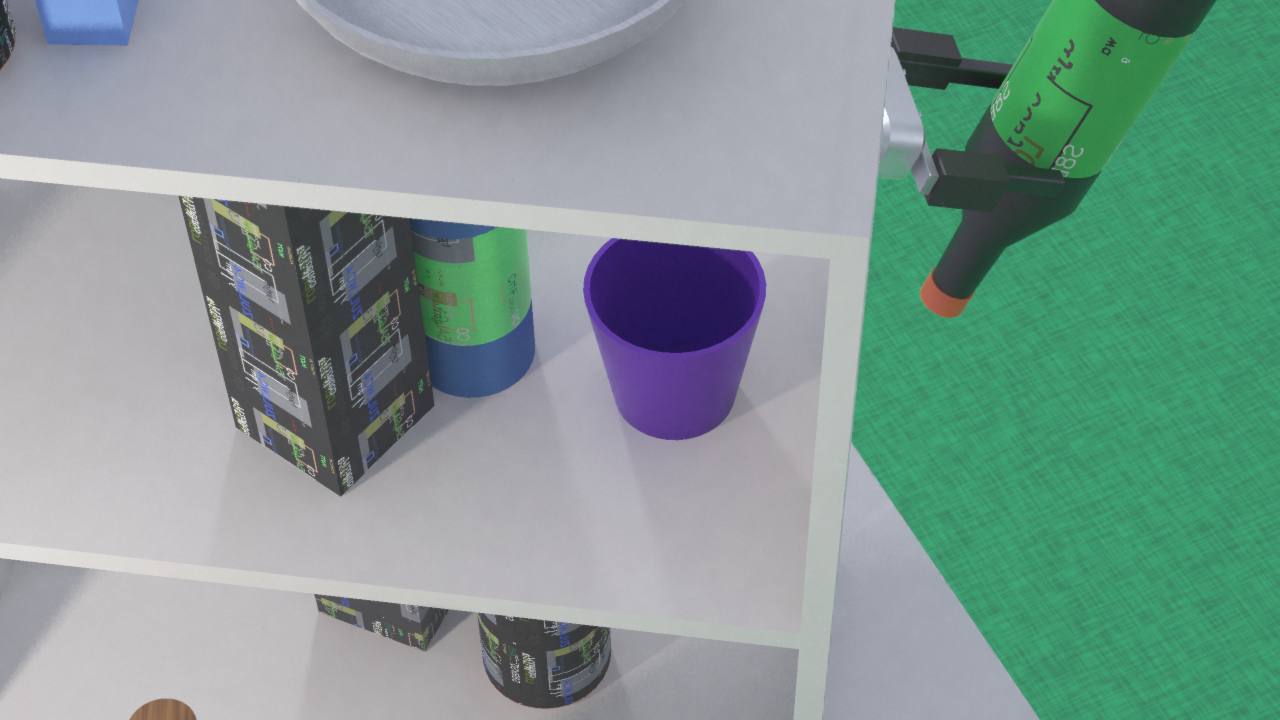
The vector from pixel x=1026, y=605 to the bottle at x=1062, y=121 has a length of 1.15 m.
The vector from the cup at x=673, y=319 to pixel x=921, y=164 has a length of 0.23 m.
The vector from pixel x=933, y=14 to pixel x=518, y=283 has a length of 1.94 m.
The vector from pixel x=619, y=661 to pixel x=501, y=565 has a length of 0.29 m.
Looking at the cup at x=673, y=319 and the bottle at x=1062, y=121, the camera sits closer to the cup.
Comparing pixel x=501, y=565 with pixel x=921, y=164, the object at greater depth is pixel x=921, y=164.
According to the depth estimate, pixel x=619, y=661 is 1.33 m from the camera.
